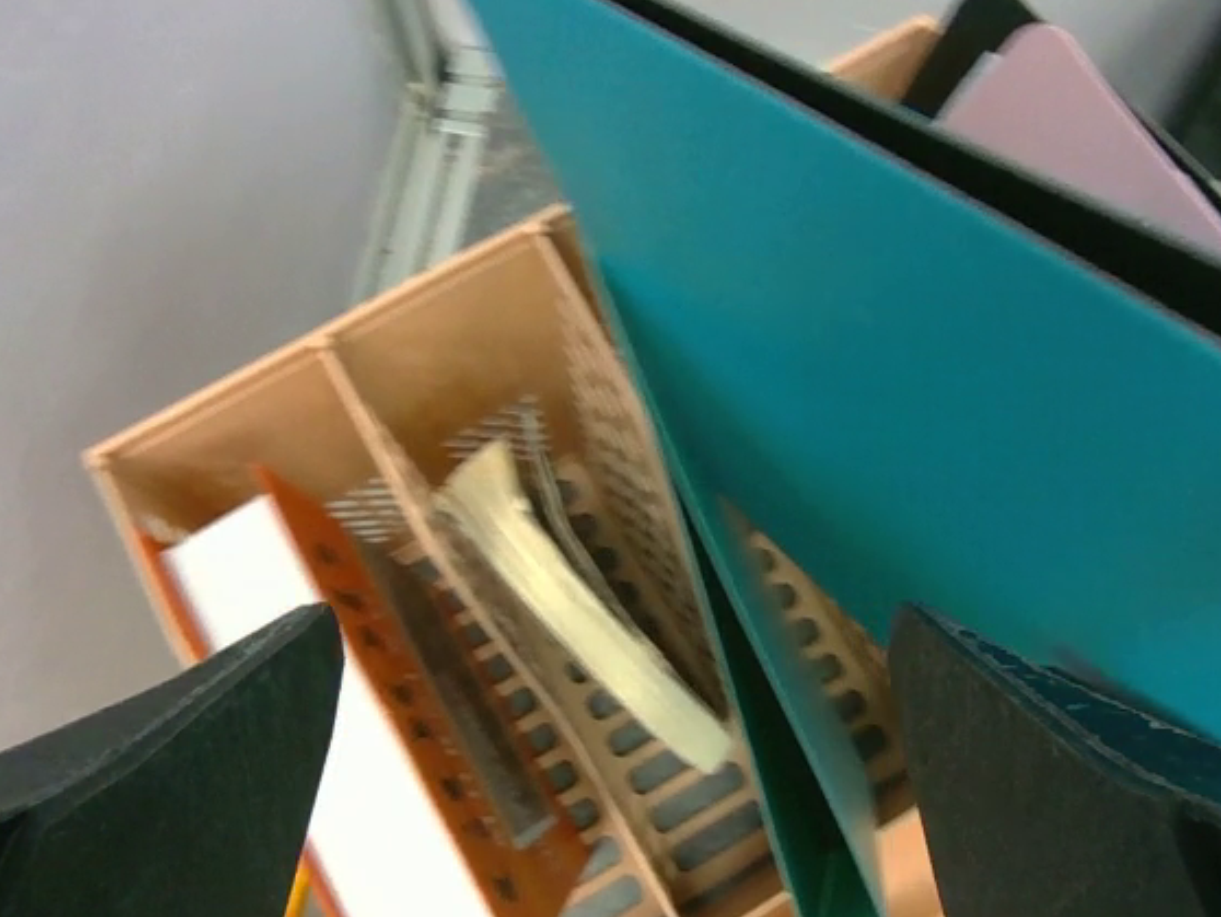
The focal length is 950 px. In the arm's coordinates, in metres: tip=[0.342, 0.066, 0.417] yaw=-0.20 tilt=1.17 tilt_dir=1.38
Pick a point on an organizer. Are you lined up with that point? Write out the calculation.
Organizer: at (471, 349)
Spot straight below the gripper: (626, 709)
Error right in the image ≈ -0.058 m
Error up in the image ≈ 0.133 m
Image right, in the arm's axes = (cos(yaw), sin(yaw)) = (cos(-0.20), sin(-0.20)) = (0.980, -0.199)
Image up, in the arm's axes = (-sin(yaw), cos(yaw)) = (0.199, 0.980)
Move = error right × image right + error up × image up = -0.058 × (0.980, -0.199) + 0.133 × (0.199, 0.980) = (-0.030, 0.142) m
New position = tip + move = (0.342, 0.066) + (-0.030, 0.142) = (0.312, 0.208) m
Length of the move = √((-0.030)² + 0.142²) = 0.145 m
Lined up (within 0.02 m)? 0.145 ≥ 0.02, so no
